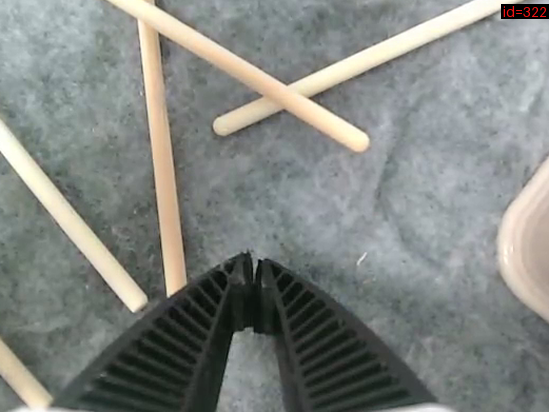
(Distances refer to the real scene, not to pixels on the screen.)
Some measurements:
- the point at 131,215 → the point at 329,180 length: 5.9 cm.
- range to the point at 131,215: 14.0 cm.
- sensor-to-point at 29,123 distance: 14.7 cm.
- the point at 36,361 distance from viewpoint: 13.7 cm.
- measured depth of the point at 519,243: 13.2 cm.
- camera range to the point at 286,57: 14.3 cm.
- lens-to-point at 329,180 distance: 13.8 cm.
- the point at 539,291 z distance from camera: 13.0 cm.
